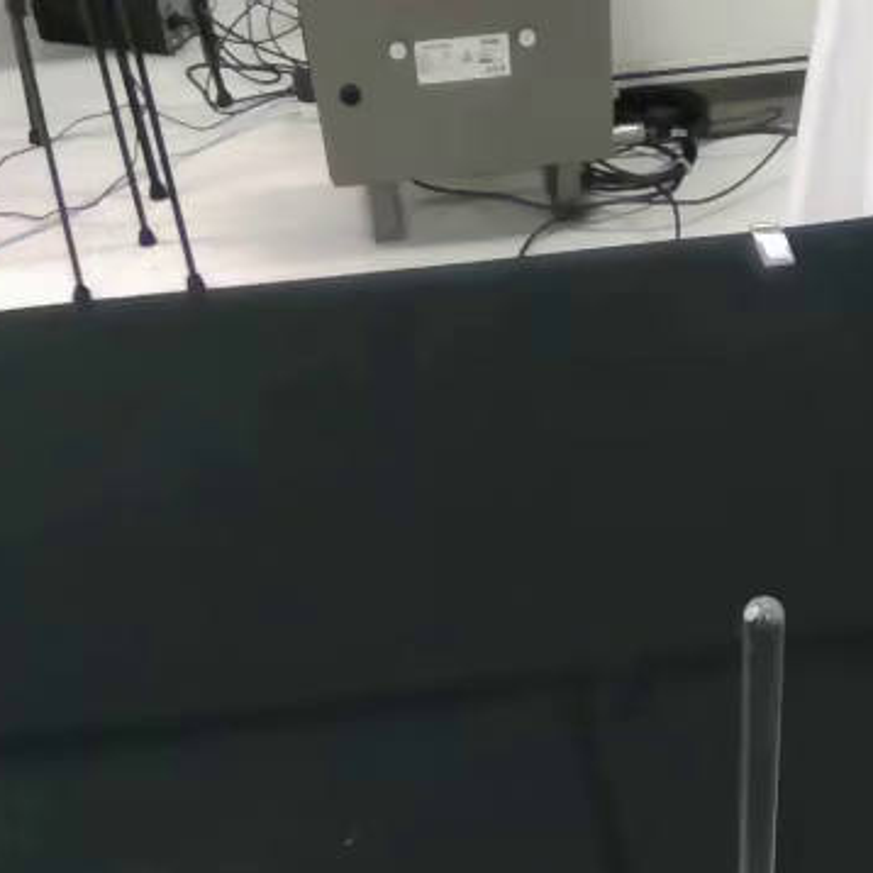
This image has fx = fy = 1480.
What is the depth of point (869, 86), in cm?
140.6
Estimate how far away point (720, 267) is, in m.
0.858
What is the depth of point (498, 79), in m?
2.215
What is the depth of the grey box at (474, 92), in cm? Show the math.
Actual size: about 43.4 cm
Endpoints: (318, 92), (610, 92)
Apparent size = 610 - 318 = 292 px
Depth = focal length * actual size / apparent size = 1480 * 43.4 / 292 = 220.0 cm
